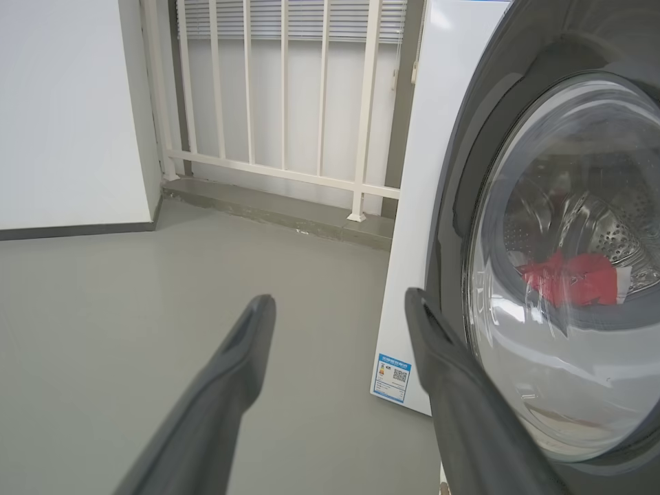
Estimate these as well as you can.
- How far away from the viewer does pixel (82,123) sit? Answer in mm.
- roughly 1116 millimetres
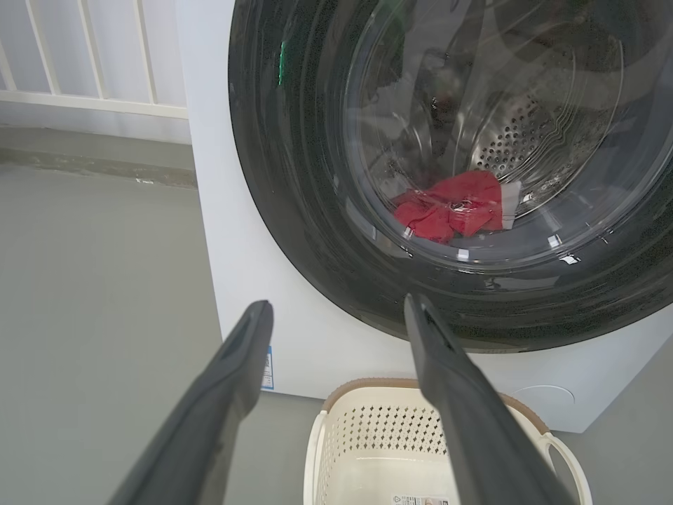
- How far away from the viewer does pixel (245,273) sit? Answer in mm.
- roughly 392 millimetres
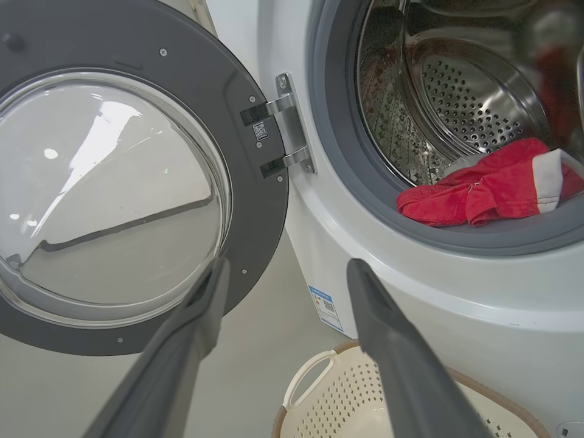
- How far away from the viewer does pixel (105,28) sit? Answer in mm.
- roughly 270 millimetres
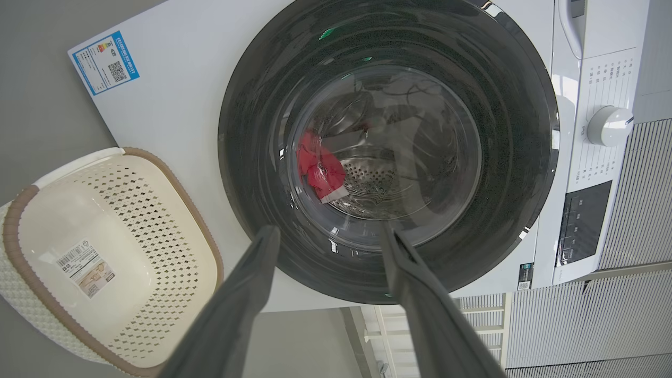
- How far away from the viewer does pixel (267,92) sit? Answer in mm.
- roughly 314 millimetres
